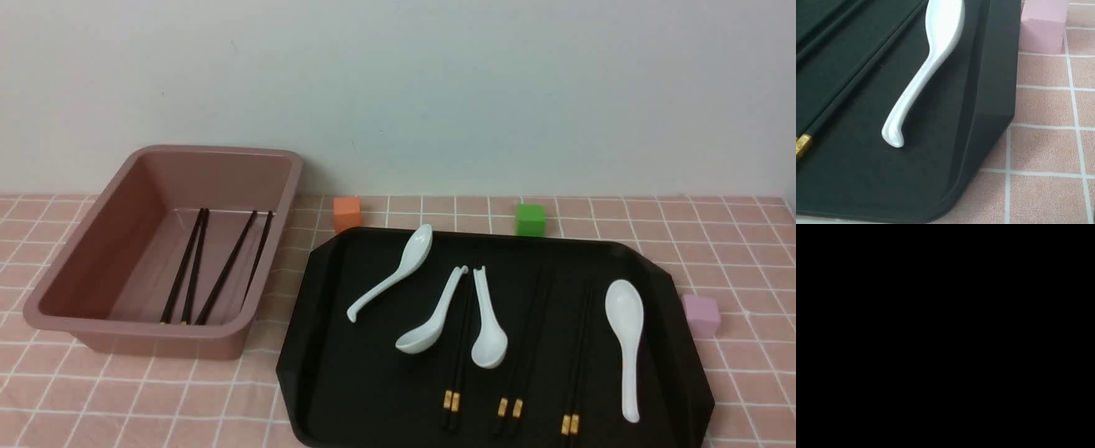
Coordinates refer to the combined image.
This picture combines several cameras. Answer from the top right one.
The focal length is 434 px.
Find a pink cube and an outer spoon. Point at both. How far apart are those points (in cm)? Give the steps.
Pink cube: at (1043, 23), depth ≈ 35.1 cm
Outer spoon: at (934, 50), depth ≈ 34.4 cm
Offset across the image ≈ 8.9 cm
Depth offset = 35.1 - 34.4 = 0.7 cm
Total distance = √(offset across the image² + depth offset²) = √(8.9² + 0.7²) = 8.9 cm
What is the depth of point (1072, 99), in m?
0.332
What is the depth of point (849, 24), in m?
0.390
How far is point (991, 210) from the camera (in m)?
0.263
